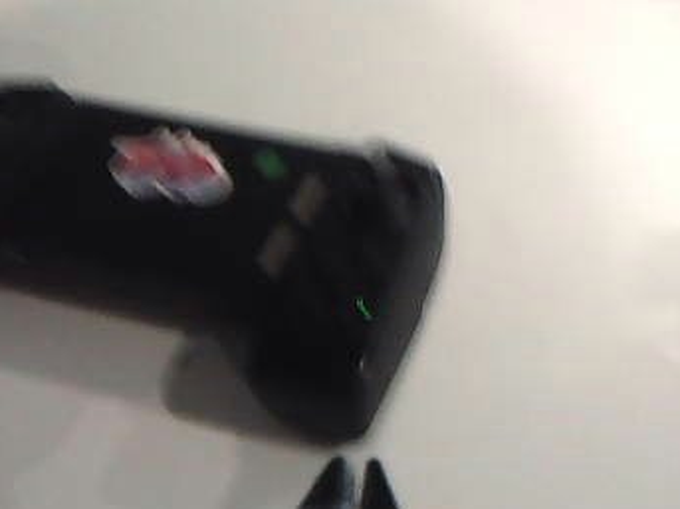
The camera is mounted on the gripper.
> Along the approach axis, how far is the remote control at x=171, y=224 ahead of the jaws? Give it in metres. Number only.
0.195
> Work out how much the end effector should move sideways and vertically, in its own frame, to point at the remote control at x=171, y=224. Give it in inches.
left 3.6, down 4.8
